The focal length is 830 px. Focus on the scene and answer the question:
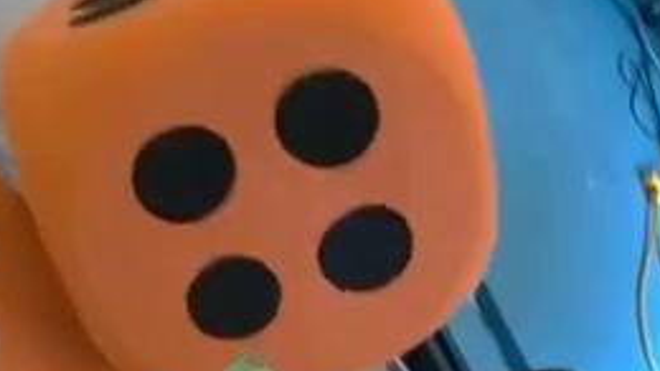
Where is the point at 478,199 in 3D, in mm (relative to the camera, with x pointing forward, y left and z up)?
(150, -25, -3)

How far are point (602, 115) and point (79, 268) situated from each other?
268.5 cm

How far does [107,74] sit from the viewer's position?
13.3cm

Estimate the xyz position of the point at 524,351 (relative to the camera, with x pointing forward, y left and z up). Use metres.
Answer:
(2.046, -0.452, -0.399)

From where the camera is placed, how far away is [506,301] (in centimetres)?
205.9

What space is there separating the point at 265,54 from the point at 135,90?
0.02 m

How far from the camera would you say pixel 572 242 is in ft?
7.73

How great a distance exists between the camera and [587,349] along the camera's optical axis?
2.26 metres

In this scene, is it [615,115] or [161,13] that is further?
[615,115]

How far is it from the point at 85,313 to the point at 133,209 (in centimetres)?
2.3

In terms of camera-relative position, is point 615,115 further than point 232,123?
Yes

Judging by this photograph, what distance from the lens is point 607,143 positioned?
2.66 m

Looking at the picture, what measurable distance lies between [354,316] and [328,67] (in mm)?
44

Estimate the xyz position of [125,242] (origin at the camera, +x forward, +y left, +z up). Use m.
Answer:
(0.140, 0.035, -0.010)

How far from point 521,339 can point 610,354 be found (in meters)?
0.41

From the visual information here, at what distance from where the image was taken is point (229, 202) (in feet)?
0.46

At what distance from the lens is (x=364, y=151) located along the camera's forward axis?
5.65 inches

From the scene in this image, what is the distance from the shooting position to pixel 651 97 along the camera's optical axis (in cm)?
296.6

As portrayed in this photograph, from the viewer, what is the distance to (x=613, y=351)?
7.695ft

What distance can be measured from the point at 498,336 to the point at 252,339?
1.91 m
